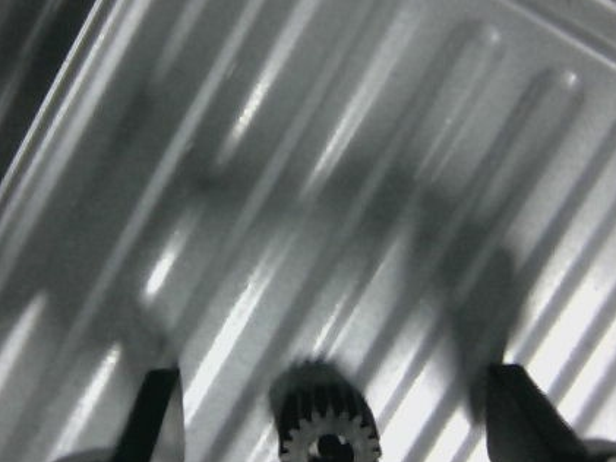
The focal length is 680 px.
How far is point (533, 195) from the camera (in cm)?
14.8
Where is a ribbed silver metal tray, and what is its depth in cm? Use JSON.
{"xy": [385, 116], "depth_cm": 14.5}
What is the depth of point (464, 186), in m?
0.15
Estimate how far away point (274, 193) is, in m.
0.15
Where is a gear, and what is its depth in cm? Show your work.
Pixel: (329, 440)
Edge pixels: (280, 441), (378, 441)
Apparent size = 378 − 280 = 98 px
Actual size ≈ 2.0 cm
Distance from the camera = focal length × actual size ÷ apparent size = 680 × 2.0 ÷ 98 = 13.9 cm
